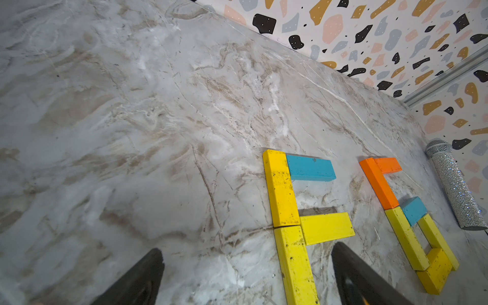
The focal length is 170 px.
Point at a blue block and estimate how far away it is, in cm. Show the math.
Pixel: (307, 168)
Edge pixels: (310, 180), (311, 157)
Span in the image = √((311 − 310)² + (180 − 157)²) = 23 px
Actual span ≈ 3.3 cm
Depth = focal length × actual span / span in the image = 170 × 3.3 / 23 = 24.4 cm
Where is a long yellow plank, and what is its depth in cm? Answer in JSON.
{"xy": [300, 291], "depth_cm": 16.6}
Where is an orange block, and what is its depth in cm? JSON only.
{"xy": [389, 201], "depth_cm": 29.7}
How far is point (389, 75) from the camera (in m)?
0.57
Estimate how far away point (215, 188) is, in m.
0.19
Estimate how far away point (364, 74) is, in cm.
55.9
